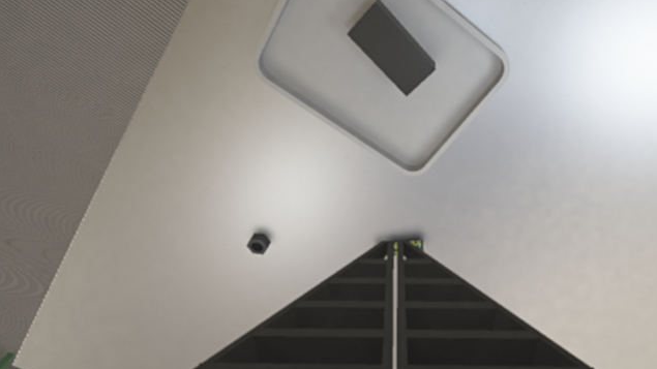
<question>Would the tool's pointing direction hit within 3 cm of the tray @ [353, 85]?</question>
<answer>nope</answer>
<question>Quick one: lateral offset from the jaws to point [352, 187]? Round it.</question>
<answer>5 cm left</answer>
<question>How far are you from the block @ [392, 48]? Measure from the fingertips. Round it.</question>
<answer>30 cm</answer>
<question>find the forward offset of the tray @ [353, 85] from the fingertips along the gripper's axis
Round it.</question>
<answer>33 cm</answer>
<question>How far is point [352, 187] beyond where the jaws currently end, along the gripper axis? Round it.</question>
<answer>33 cm</answer>
